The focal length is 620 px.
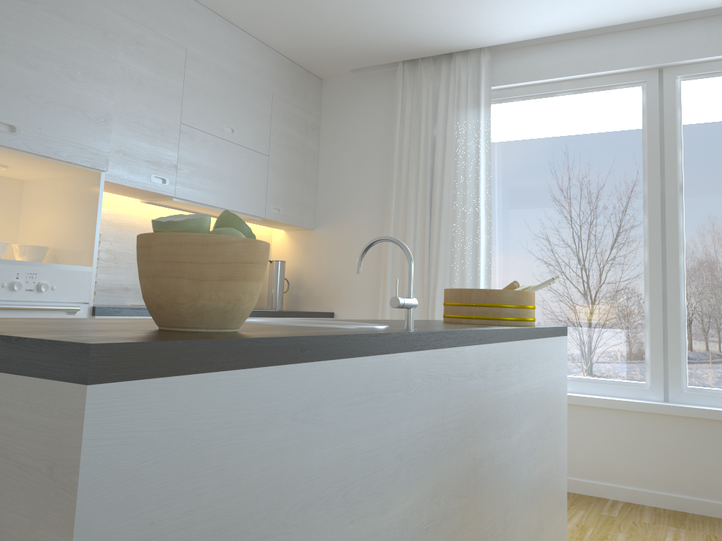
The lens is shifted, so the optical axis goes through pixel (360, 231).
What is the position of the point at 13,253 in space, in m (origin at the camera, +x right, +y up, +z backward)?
(-1.67, -0.11, -3.00)

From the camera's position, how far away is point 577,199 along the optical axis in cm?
383

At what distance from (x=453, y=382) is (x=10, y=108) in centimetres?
200

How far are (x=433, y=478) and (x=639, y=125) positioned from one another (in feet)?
9.92

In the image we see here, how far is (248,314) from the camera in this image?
0.97 metres

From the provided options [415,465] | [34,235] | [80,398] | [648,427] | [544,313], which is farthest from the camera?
[544,313]

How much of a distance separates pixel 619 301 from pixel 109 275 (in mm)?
2922

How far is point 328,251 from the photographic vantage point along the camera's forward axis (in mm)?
4539

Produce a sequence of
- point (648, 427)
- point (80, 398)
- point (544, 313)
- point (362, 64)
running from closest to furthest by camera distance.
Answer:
point (80, 398), point (648, 427), point (544, 313), point (362, 64)

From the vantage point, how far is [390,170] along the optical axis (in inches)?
170

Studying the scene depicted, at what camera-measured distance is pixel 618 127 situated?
3767mm

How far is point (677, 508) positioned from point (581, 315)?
111cm

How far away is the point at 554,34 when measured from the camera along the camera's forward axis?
151 inches

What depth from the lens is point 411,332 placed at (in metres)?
1.27

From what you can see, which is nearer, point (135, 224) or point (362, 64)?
point (135, 224)

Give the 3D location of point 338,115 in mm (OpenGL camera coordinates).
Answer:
(-171, 865, -4647)

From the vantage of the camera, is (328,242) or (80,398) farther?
(328,242)

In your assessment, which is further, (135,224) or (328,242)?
(328,242)

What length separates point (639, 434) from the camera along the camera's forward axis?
342cm

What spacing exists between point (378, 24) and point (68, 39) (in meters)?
1.82

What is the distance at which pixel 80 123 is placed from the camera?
8.76 feet

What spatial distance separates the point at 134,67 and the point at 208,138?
61 cm

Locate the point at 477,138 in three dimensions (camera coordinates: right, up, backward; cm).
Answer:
(76, 60, -405)
